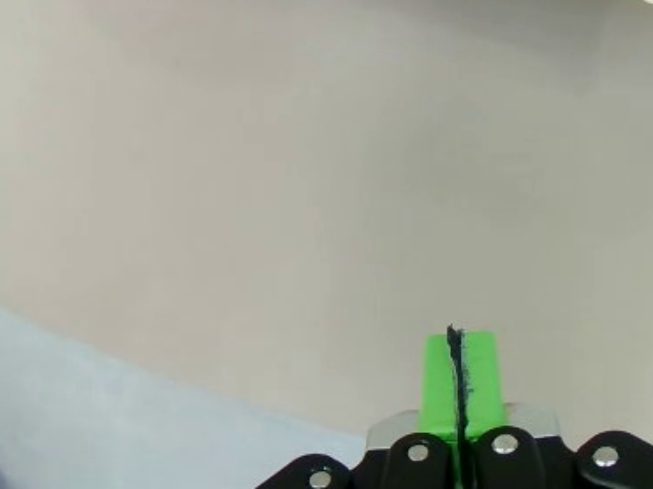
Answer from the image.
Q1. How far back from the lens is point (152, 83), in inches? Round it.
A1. 16 inches

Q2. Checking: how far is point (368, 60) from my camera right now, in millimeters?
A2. 361 millimeters

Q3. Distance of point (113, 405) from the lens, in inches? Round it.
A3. 71 inches

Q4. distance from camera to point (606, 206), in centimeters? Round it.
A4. 37 centimeters

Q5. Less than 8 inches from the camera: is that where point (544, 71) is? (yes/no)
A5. no

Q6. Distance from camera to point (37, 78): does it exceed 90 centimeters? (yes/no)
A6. no

